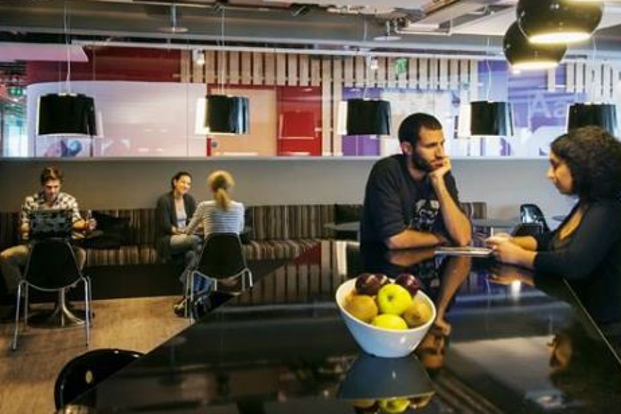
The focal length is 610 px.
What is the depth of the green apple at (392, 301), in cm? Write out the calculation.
Opposite edges: (376, 299), (413, 299)
Real span ≈ 10.3 cm
Span in the image = 413 - 376 = 37 px
Depth = focal length * real span / span in the image = 610 * 10.3 / 37 = 169.8 cm
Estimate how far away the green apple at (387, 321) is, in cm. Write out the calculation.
Opposite edges: (371, 322), (408, 325)
Real span ≈ 9.8 cm
Span in the image = sqrt((408 - 371)^2 + (325 - 322)^2) = 37 px
Depth = focal length * real span / span in the image = 610 * 9.8 / 37 = 161.6 cm
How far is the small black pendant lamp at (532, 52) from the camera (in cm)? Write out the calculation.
Opposite edges: (503, 36), (559, 63)
Real span ≈ 31.6 cm
Span in the image = sqrt((559 - 503)^2 + (63 - 36)^2) = 62 px
Depth = focal length * real span / span in the image = 610 * 31.6 / 62 = 310.9 cm
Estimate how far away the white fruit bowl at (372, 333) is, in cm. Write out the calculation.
Opposite edges: (338, 312), (436, 312)
Real span ≈ 26.0 cm
Span in the image = 436 - 338 = 98 px
Depth = focal length * real span / span in the image = 610 * 26.0 / 98 = 161.8 cm
